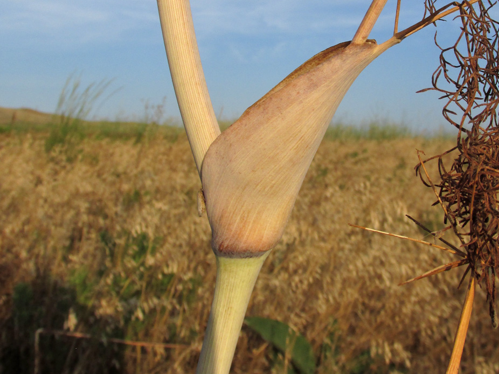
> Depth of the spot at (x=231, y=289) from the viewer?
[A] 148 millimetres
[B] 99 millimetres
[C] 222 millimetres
A
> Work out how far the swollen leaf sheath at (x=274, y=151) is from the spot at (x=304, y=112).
12 millimetres
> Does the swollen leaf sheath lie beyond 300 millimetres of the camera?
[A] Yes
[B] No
B
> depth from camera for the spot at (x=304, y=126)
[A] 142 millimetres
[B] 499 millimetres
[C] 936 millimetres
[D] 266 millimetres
A
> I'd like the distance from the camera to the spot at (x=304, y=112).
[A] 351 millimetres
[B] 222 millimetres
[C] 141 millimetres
C
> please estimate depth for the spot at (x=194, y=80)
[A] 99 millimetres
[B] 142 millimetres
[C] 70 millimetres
B
